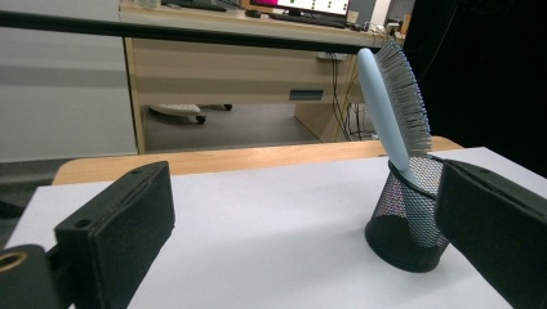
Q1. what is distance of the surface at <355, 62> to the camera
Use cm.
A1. 159 centimetres.

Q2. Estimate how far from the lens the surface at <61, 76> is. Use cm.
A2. 111 centimetres.

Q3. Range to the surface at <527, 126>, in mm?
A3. 1152 millimetres.

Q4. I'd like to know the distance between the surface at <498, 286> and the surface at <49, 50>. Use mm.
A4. 1413 millimetres.

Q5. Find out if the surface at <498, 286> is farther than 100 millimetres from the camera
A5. No.

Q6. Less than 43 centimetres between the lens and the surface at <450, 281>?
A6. Yes.

